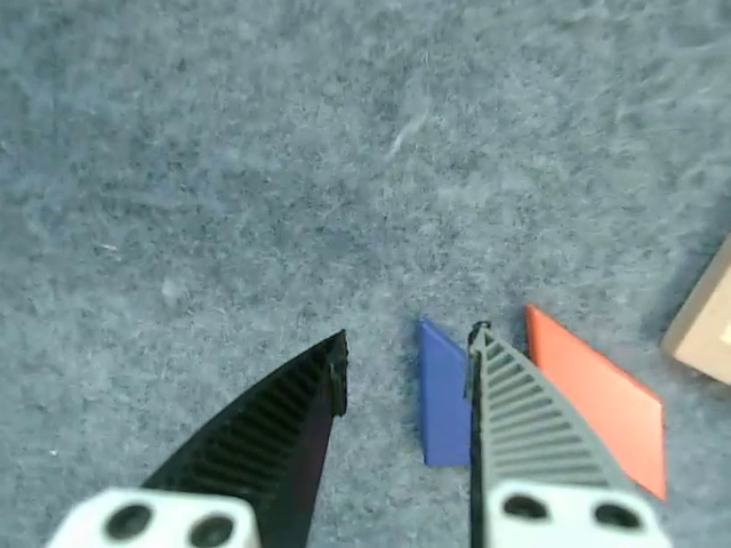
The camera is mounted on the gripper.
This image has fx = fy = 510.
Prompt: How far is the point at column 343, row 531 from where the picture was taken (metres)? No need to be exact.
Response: 0.18 m, roughly.

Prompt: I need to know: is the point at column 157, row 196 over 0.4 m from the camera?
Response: No

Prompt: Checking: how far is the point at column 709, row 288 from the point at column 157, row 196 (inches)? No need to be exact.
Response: Roughly 7 in.

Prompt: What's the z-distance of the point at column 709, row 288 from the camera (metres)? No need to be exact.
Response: It's roughly 0.15 m from the lens.

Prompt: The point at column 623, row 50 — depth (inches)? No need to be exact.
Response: Estimated at 6 in.

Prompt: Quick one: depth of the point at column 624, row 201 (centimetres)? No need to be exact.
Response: It's about 15 cm away.

